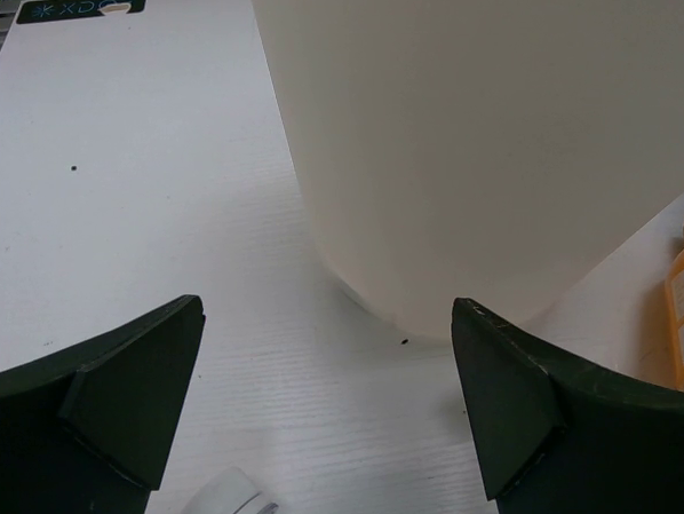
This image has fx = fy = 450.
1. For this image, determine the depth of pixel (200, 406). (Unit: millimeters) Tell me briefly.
Looks like 220 millimeters.
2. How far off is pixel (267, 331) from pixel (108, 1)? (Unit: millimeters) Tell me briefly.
Roughly 361 millimeters.
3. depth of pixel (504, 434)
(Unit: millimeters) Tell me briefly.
Close to 100 millimeters.
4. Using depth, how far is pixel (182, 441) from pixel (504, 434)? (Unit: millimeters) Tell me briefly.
Around 166 millimeters, point to point.
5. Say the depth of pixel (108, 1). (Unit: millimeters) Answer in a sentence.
It's 403 millimeters away.
